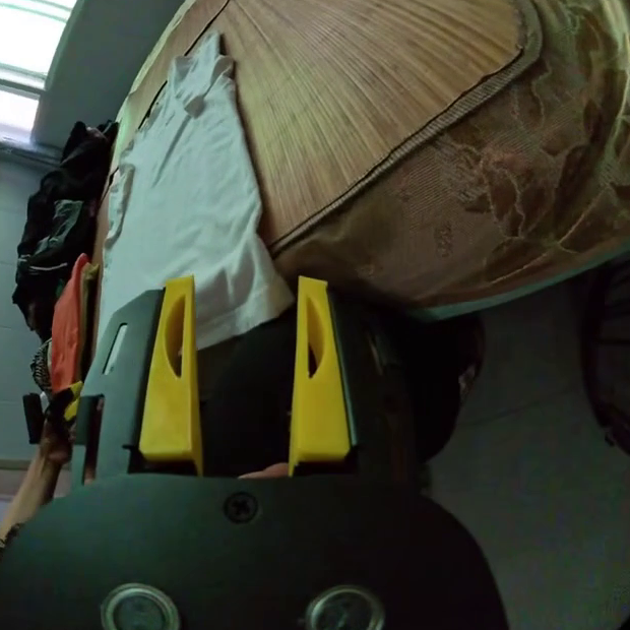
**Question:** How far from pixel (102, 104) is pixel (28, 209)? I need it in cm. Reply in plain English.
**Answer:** The distance is about 144.1 centimetres.

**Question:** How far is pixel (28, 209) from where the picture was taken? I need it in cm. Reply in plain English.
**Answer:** The camera is 83.6 centimetres from pixel (28, 209).

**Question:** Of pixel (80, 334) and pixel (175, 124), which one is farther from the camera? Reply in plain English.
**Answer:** My answer is pixel (80, 334).

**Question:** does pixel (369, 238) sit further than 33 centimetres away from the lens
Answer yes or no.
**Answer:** no

